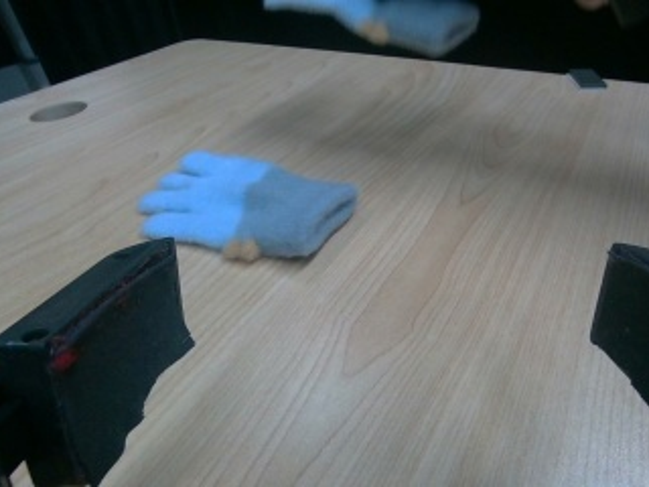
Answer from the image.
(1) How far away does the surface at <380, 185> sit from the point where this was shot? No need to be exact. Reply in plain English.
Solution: The z-distance from the camera to the surface at <380, 185> is 27 cm.
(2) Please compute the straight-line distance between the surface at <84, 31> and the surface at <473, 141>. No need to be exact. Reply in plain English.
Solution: In the real scene, the surface at <84, 31> and the surface at <473, 141> are separated by 213 cm, point to point.
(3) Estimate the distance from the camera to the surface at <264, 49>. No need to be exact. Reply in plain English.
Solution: From the lens, the surface at <264, 49> is about 55 cm away.
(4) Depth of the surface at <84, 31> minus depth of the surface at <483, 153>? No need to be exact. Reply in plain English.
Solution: The camera's distance to the surface at <84, 31> is greater than its distance to the surface at <483, 153> by 163 cm.
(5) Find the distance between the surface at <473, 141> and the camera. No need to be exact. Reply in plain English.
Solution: The z-distance from the camera to the surface at <473, 141> is 30 cm.
